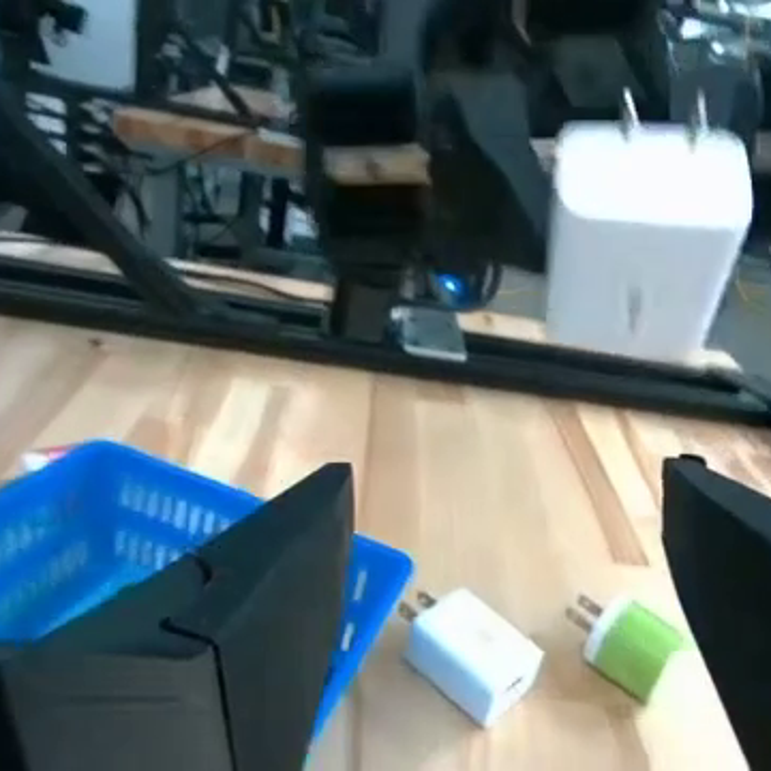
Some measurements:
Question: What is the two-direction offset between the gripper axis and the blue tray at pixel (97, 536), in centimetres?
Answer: left 16.8 cm, then down 11.5 cm

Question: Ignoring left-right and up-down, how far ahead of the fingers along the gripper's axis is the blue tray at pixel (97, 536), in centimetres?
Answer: 16.4 cm

